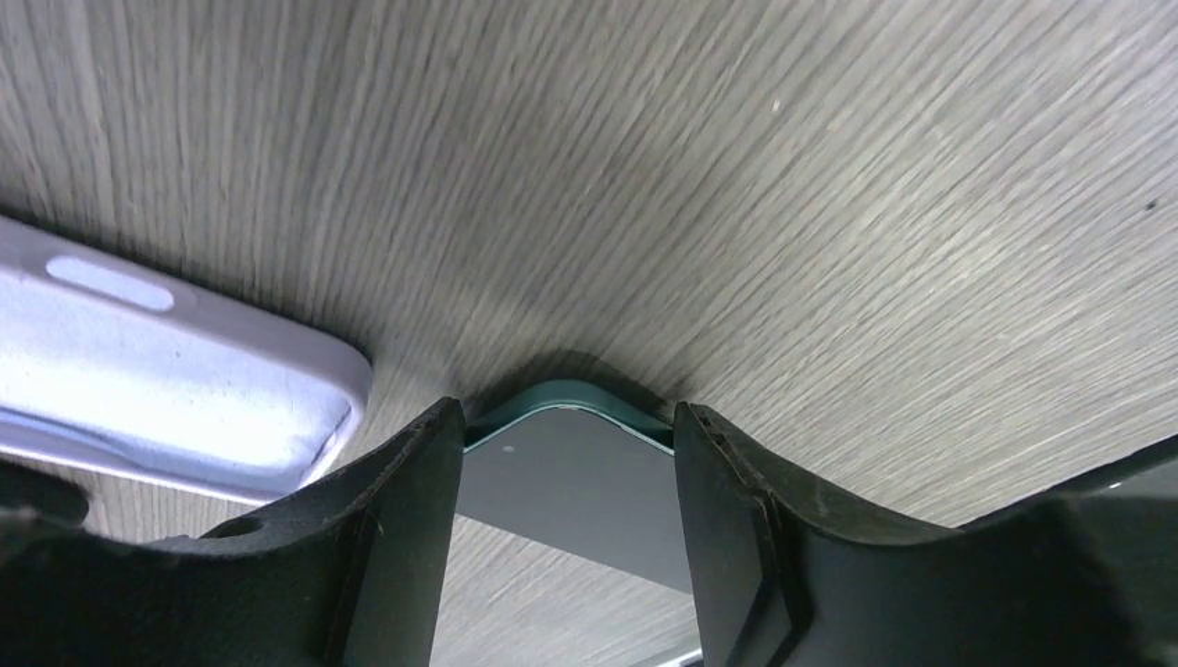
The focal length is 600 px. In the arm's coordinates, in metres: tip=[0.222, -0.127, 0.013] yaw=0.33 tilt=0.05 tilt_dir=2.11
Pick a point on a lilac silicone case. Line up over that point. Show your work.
Lilac silicone case: pixel (174, 389)
Going straight down, the gripper lands at: (575, 408)
Error right in the image ≈ -0.097 m
Error up in the image ≈ 0.007 m
Image right, in the arm's axes = (cos(yaw), sin(yaw)) = (cos(0.33), sin(0.33)) = (0.946, 0.324)
Image up, in the arm's axes = (-sin(yaw), cos(yaw)) = (-0.324, 0.946)
Move = error right × image right + error up × image up = -0.097 × (0.946, 0.324) + 0.007 × (-0.324, 0.946) = (-0.094, -0.025) m
New position = tip + move = (0.222, -0.127) + (-0.094, -0.025) = (0.128, -0.152) m
Distance to move = √((-0.094)² + (-0.025)²) = 0.097 m
Lined up to begin with (within 0.02 m)? 0.097 ≥ 0.02, so no
